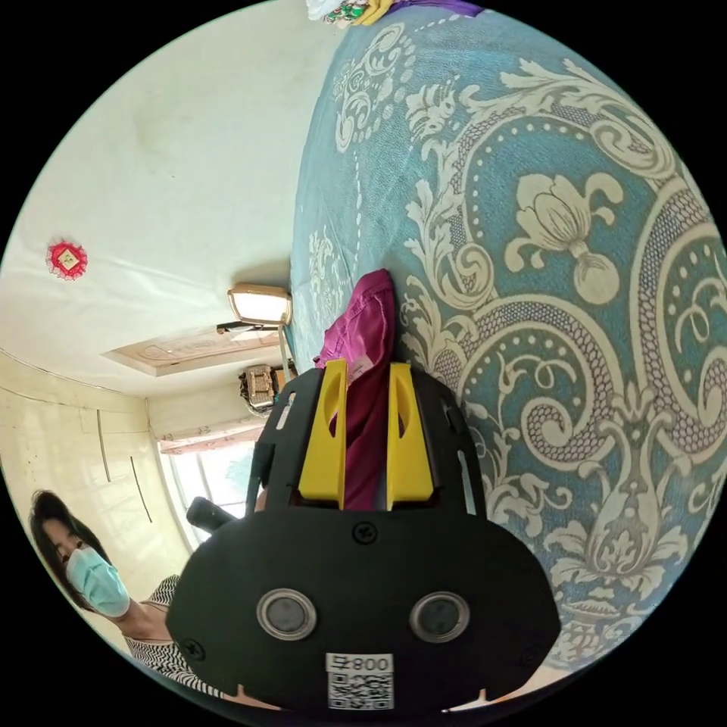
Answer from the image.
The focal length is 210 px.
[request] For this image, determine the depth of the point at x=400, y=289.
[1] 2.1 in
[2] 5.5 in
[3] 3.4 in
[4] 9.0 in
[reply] 4
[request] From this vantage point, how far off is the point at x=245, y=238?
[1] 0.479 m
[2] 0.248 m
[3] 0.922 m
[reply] 3
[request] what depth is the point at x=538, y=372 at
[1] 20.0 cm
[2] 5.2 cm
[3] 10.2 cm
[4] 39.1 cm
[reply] 3
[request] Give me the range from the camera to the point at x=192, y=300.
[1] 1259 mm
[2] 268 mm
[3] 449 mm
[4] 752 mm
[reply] 1
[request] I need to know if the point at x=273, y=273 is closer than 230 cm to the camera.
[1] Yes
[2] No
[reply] 1
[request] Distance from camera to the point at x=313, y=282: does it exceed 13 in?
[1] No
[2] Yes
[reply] 2
